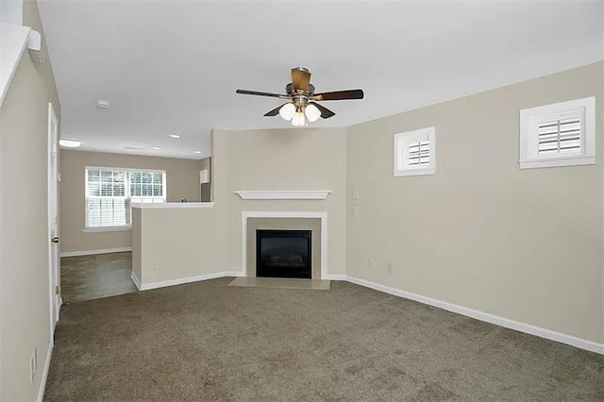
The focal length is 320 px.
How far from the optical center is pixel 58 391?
7.06 feet

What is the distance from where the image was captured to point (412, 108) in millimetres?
4043

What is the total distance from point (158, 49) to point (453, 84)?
8.93 feet

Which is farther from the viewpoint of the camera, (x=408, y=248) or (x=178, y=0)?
(x=408, y=248)

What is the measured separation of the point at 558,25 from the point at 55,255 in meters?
4.60

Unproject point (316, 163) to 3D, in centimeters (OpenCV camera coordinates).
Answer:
(23, -59, 510)

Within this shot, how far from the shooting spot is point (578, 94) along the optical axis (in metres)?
2.77

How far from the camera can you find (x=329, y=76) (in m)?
3.02

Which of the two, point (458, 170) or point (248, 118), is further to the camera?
point (248, 118)

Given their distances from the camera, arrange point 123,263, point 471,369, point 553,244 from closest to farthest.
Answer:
1. point 471,369
2. point 553,244
3. point 123,263

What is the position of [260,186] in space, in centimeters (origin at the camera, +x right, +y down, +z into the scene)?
(-68, -24, 524)

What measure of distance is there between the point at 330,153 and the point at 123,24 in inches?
132

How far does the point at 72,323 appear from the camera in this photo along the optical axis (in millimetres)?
3307

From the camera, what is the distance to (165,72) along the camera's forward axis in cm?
295

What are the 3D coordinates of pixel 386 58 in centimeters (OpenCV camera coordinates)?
(69, -117, 267)

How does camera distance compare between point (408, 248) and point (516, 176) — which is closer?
point (516, 176)

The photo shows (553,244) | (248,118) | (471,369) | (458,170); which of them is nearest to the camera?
(471,369)

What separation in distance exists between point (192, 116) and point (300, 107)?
237cm

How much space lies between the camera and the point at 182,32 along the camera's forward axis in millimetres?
2244

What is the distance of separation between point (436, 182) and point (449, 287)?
122 centimetres

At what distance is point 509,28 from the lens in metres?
2.19

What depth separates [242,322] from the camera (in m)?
3.36

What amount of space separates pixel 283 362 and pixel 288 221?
110 inches
